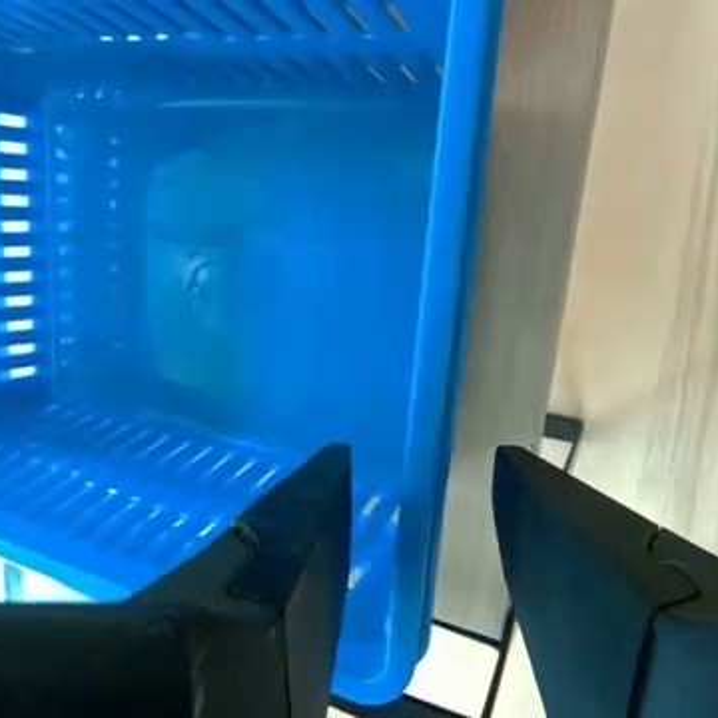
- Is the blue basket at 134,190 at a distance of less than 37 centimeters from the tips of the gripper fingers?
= yes
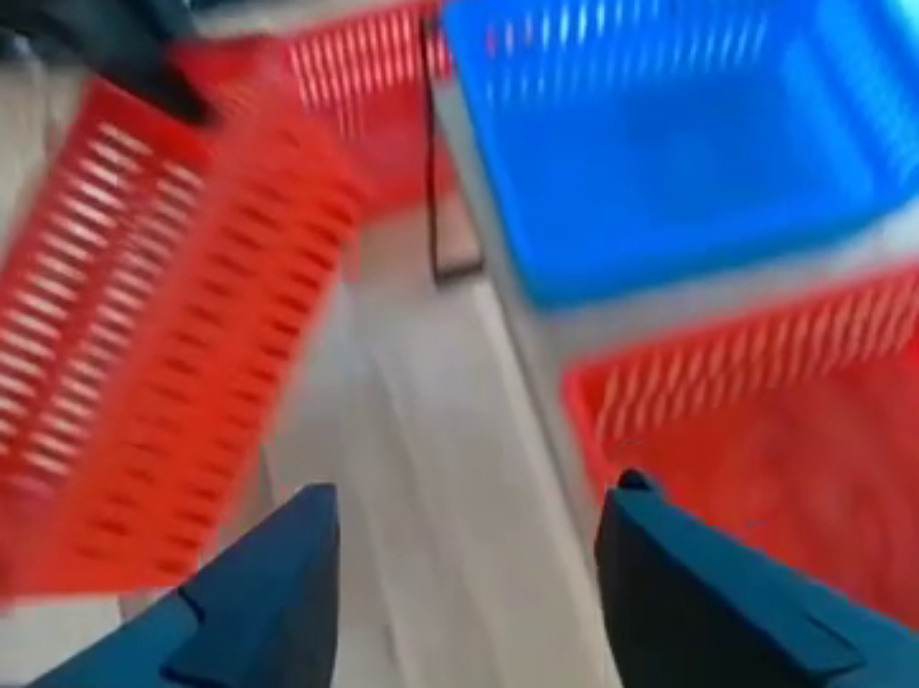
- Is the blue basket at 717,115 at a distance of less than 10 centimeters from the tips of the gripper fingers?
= no
